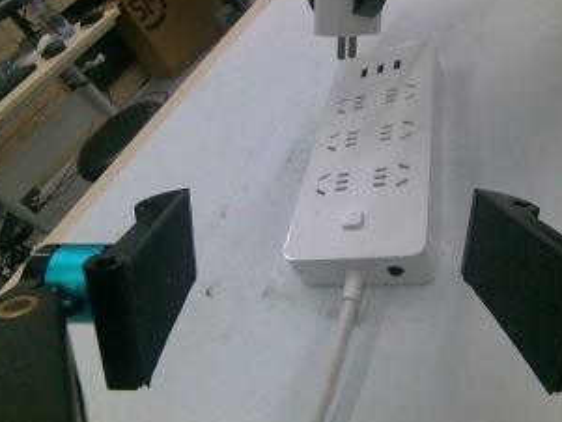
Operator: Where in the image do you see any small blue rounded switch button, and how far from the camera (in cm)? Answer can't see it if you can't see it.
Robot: can't see it
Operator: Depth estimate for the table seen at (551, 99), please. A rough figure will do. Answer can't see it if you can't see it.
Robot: ~27 centimetres.
